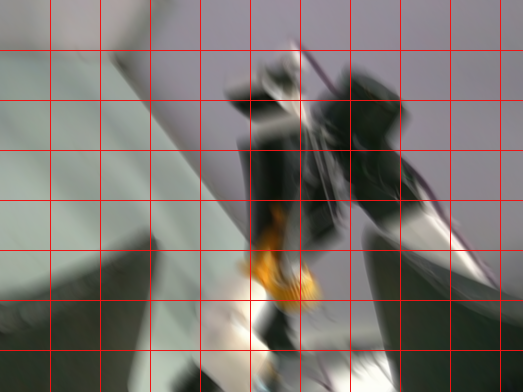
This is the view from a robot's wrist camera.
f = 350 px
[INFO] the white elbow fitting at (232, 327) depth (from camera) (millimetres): 198
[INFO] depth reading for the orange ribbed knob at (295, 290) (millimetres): 291
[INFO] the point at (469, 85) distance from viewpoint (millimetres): 645
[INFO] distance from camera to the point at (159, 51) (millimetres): 923
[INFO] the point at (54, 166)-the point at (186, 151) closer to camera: point at (54, 166)
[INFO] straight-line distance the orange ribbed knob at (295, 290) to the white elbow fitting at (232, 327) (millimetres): 103
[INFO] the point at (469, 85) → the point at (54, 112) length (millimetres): 802
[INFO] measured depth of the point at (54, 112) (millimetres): 698
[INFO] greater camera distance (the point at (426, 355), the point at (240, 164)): point at (240, 164)
